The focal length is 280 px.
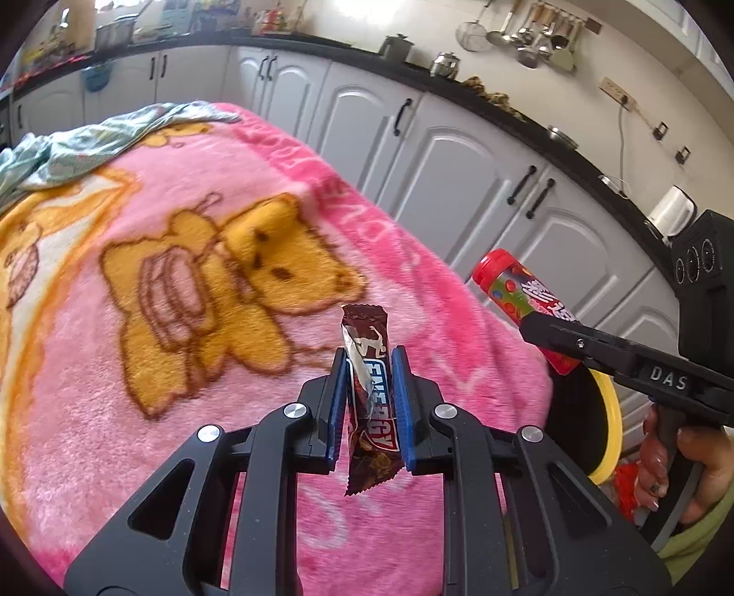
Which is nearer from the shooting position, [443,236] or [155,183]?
[155,183]

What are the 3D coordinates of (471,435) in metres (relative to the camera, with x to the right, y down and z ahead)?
(0.029, 0.039, 0.067)

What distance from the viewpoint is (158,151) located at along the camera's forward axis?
28.0 cm

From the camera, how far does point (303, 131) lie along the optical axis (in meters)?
0.985

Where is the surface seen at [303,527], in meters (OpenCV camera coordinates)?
(-0.033, 0.123, 0.106)

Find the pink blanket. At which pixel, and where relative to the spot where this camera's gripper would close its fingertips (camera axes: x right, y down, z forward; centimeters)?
[192, 193], offset (-18.4, -13.9, 11.5)

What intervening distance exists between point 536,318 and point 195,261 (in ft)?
0.789

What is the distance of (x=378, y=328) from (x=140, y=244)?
0.708 feet

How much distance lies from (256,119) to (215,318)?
442 mm

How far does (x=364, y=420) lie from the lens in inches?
3.92

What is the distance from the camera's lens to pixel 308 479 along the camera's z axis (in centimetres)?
12.7

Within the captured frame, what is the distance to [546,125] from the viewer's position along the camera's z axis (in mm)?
848

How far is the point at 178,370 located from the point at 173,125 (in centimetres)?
45.9

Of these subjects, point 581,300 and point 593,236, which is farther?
point 581,300

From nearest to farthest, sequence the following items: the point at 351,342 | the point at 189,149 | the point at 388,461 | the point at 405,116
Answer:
the point at 388,461, the point at 351,342, the point at 189,149, the point at 405,116

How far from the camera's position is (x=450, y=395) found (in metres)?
0.193

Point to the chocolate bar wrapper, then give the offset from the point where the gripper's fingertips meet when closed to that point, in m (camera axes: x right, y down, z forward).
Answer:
[369, 399], offset (0.001, 0.007, -0.027)

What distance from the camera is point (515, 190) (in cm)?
61.9

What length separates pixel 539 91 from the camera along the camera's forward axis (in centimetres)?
79.1
